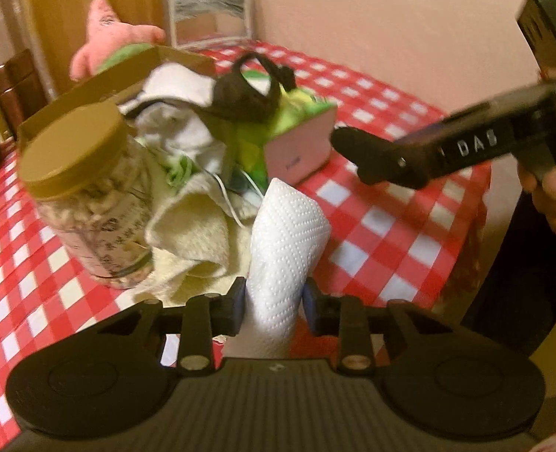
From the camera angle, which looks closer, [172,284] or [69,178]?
[69,178]

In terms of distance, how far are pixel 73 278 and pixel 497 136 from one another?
0.343 metres

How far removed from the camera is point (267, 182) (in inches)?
9.57

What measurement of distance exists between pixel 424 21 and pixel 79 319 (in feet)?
2.003

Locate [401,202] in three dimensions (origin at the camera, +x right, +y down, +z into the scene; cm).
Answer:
(13.0, -2.4, 27.0)

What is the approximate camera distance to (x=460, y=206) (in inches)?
10.50

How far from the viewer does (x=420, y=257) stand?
0.231m

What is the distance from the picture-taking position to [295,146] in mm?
240

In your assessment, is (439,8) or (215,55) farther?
(215,55)

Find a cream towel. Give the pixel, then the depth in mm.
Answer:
(194, 226), 201 mm

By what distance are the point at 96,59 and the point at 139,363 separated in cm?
59.6

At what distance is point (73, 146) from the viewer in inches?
5.34

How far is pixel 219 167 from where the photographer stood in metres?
0.231

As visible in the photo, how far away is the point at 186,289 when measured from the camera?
210 mm

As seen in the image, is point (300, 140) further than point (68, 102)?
No

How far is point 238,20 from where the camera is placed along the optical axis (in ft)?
1.681

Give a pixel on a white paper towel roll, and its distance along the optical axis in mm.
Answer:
(287, 241), 145 mm

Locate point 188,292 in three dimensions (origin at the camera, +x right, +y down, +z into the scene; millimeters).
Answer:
(-71, 53, 210)

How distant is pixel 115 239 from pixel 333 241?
0.182 meters
